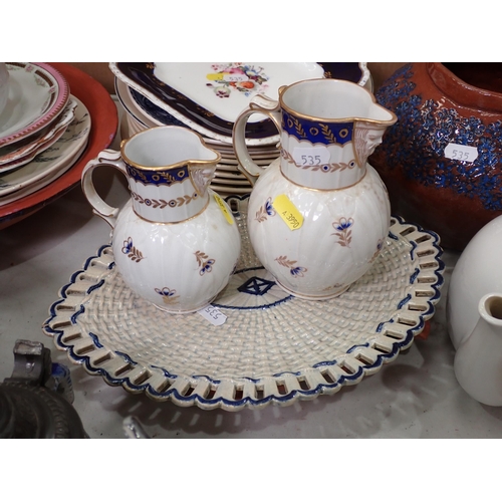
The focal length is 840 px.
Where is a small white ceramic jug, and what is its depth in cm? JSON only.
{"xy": [317, 187], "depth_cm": 66.7}
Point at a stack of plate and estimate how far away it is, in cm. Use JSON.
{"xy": [216, 103], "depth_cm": 86.7}
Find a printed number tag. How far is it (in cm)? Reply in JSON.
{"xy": [311, 156], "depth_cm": 65.2}
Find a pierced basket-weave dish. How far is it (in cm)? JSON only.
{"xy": [251, 327], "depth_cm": 71.7}
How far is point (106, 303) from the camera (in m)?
0.731
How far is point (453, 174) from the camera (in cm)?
76.6
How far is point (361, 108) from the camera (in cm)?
67.5
